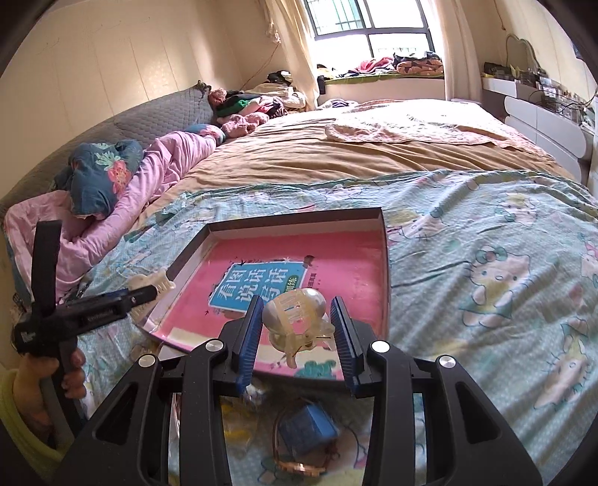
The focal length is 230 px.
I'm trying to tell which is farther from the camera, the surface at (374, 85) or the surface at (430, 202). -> The surface at (374, 85)
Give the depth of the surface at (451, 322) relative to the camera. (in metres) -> 0.176m
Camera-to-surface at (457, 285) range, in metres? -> 0.197m
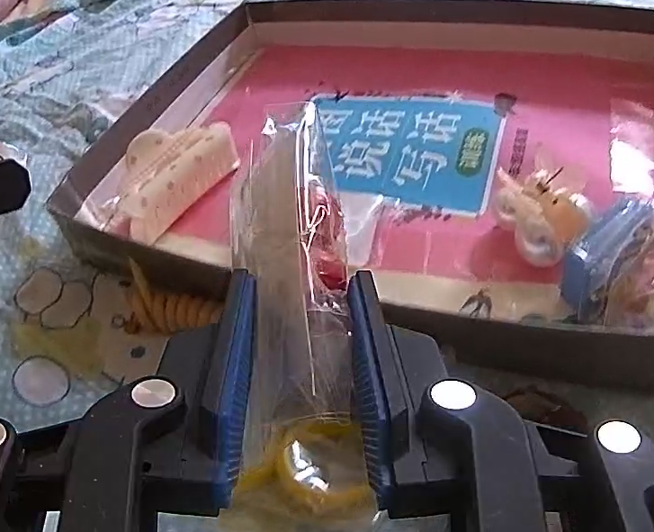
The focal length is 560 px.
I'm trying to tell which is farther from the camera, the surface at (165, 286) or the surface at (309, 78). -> The surface at (309, 78)
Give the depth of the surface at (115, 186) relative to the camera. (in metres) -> 0.302m
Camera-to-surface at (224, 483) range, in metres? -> 0.070m
